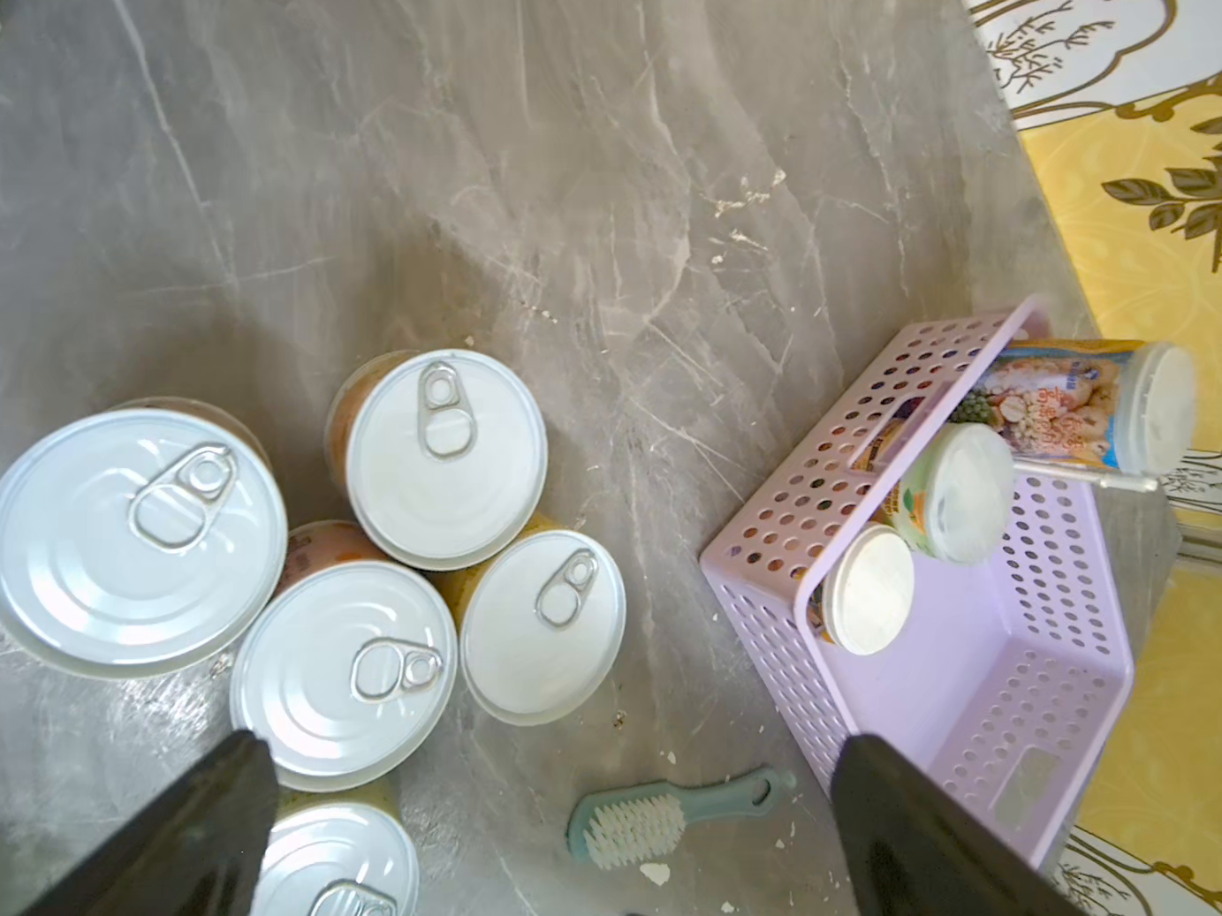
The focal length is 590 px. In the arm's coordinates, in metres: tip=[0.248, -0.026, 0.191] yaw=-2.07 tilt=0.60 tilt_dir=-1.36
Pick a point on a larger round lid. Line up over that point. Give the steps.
Larger round lid: at (130, 544)
Going straight down, the gripper lands at: (378, 556)
Offset right in the picture ≈ -0.071 m
Offset up in the picture ≈ 0.013 m
Picture right, in the arm's axes = (cos(yaw), sin(yaw)) = (cos(-2.07), sin(-2.07)) = (-0.479, -0.878)
Picture up, in the arm's axes = (-sin(yaw), cos(yaw)) = (0.878, -0.479)
Move = offset right * picture right + offset up * picture up = -0.071 * (-0.479, -0.878) + 0.013 * (0.878, -0.479) = (0.045, 0.056) m
Goal = tip + move = (0.248, -0.026) + (0.045, 0.056) = (0.293, 0.030) m
Length of the move = sqrt(0.045^2 + 0.056^2) = 0.072 m
Already lined up (within 0.02 m)? 0.072 >= 0.02, so no
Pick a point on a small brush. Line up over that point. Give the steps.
Small brush: at (625, 824)
Going straight down, the gripper lands at: (378, 556)
Offset right in the picture ≈ 0.141 m
Offset up in the picture ≈ -0.175 m
Picture right, in the arm's axes = (cos(yaw), sin(yaw)) = (cos(-2.07), sin(-2.07)) = (-0.479, -0.878)
Picture up, in the arm's axes = (-sin(yaw), cos(yaw)) = (0.878, -0.479)
Move = offset right * picture right + offset up * picture up = 0.141 * (-0.479, -0.878) + (-0.175) * (0.878, -0.479) = (-0.221, -0.040) m
Goal = tip + move = (0.248, -0.026) + (-0.221, -0.040) = (0.027, -0.066) m
Length of the move = sqrt((-0.221)^2 + (-0.040)^2) = 0.225 m
Already lined up (within 0.02 m)? 0.225 >= 0.02, so no
